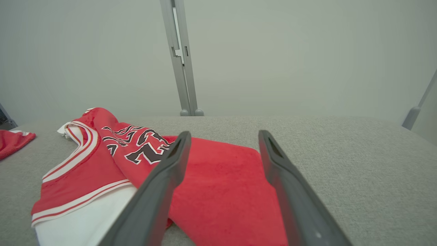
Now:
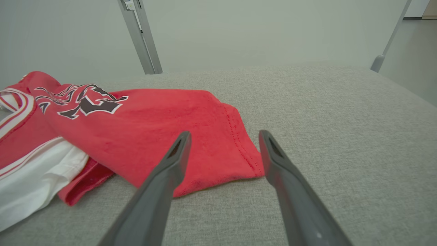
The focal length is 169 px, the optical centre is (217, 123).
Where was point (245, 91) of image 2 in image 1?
[285, 147]
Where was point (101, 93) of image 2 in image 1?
[159, 139]
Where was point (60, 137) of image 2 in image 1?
[128, 182]
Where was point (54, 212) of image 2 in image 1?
out of view
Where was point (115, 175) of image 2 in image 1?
[174, 226]
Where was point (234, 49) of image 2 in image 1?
[265, 93]
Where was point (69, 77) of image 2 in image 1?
[115, 105]
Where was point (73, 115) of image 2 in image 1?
[136, 159]
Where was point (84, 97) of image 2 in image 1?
[146, 143]
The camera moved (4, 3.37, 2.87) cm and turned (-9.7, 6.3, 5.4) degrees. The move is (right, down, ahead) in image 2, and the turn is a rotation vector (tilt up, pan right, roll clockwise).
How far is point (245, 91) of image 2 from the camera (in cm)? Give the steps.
Match in image 1: (285, 147)
Lens distortion: small
Without the rotation = (285, 147) rotated by (9.7, -6.3, -5.4) degrees = (264, 113)
Shift in y = 113 - 91 = 22 px
Pixels from centre = 113 - 123 = -10 px
Depth = (focal length * move down - pixels from centre * move ahead) / shift = (169 * 3.37 - (-10) * 2.87) / 22 = (569.53 - (-28.7)) / 22 = 598.23 / 22 = 27.2 cm
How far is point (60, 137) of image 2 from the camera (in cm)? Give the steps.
Match in image 1: (128, 182)
Lens distortion: too large to triangulate
Estimated depth ≈ 17.5 cm
